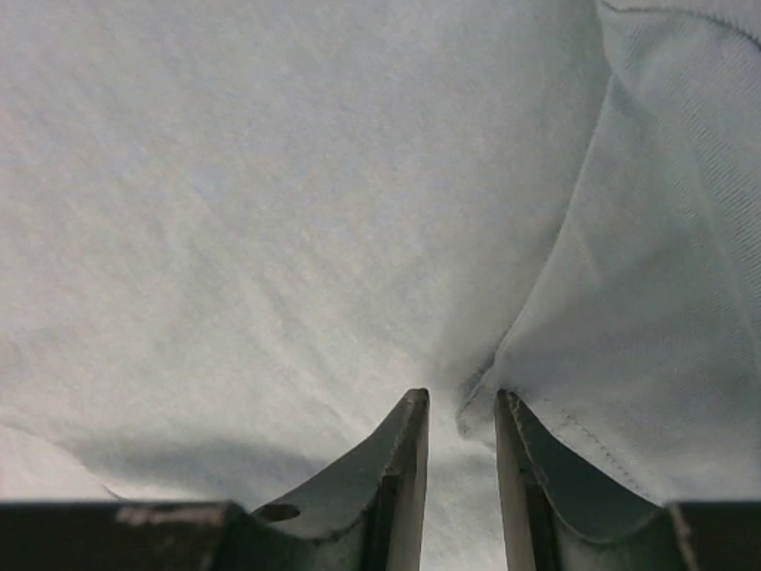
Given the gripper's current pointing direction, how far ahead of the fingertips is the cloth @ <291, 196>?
approximately 0.034 m
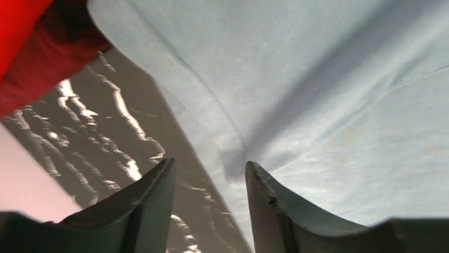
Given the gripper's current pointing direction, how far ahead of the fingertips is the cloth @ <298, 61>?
approximately 0.061 m
